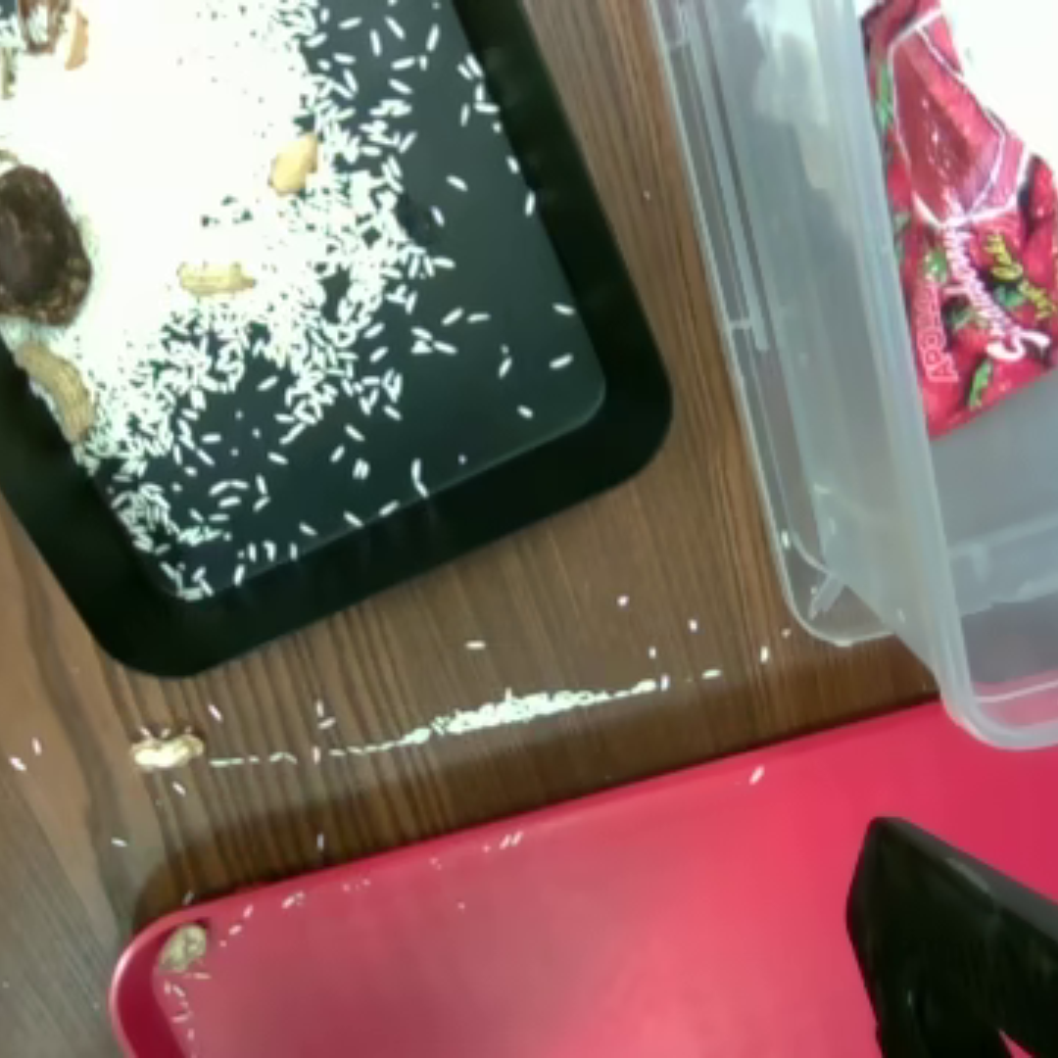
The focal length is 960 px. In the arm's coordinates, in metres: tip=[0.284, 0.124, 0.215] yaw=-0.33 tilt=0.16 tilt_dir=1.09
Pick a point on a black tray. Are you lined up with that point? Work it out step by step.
Black tray: pixel (333, 442)
Spot straight below the gripper: (374, 431)
Gap right in the image ~ -0.013 m
Gap up in the image ~ -0.005 m
Image right, in the arm's axes = (cos(yaw), sin(yaw)) = (cos(-0.33), sin(-0.33)) = (0.946, -0.324)
Image up, in the arm's axes = (-sin(yaw), cos(yaw)) = (0.324, 0.946)
Move = gap right * image right + gap up * image up = -0.013 * (0.946, -0.324) + (-0.005) * (0.324, 0.946) = (-0.014, -0.001) m
Target = tip + move = (0.284, 0.124) + (-0.014, -0.001) = (0.270, 0.123) m
Length of the move = sqrt((-0.014)**2 + (-0.001)**2) = 0.014 m
Lined up (within 0.02 m)? 0.014 < 0.02, so yes
